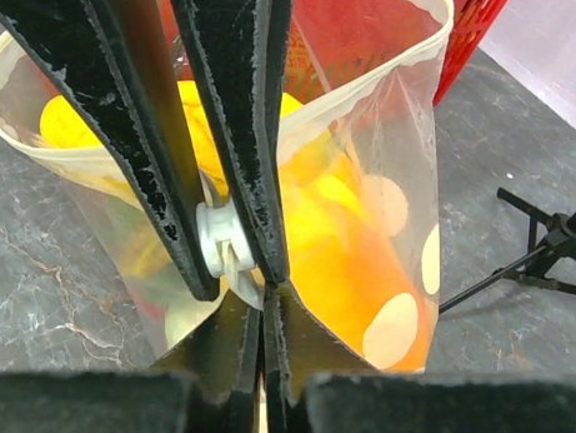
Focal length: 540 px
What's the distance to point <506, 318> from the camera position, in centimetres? 43.3
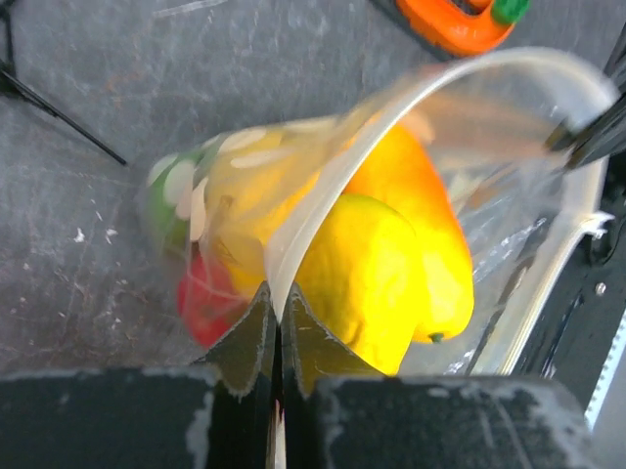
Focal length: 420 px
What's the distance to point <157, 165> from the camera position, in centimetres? 35.2
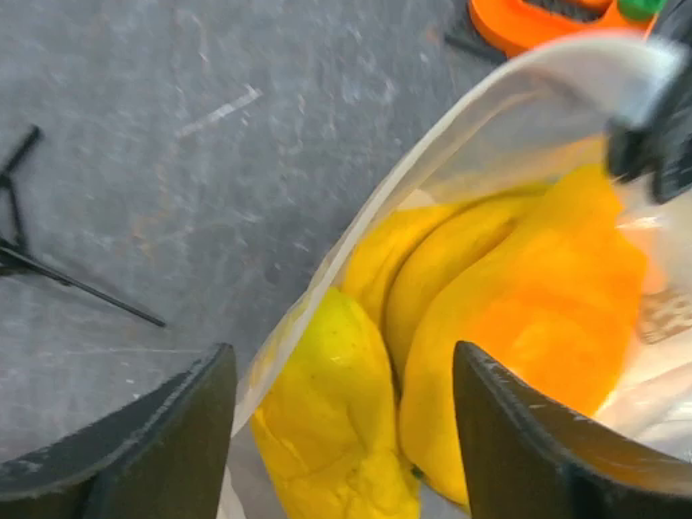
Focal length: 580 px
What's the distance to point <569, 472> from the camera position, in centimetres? 7.0
